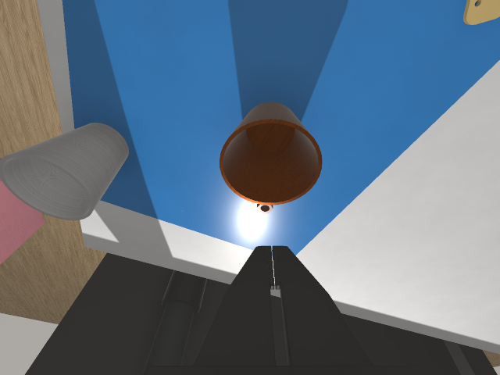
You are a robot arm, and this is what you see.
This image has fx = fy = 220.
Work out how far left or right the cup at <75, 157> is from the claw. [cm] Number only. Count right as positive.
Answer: -16.6
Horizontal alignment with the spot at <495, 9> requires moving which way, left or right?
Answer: right
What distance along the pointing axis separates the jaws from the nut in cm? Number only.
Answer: 15.2
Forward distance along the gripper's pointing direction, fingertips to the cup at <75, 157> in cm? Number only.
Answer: 9.7
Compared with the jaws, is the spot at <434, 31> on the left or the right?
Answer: right
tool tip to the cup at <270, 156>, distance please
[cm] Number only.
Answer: 14.7
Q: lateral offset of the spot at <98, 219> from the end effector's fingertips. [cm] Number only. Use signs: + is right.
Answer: -26.2
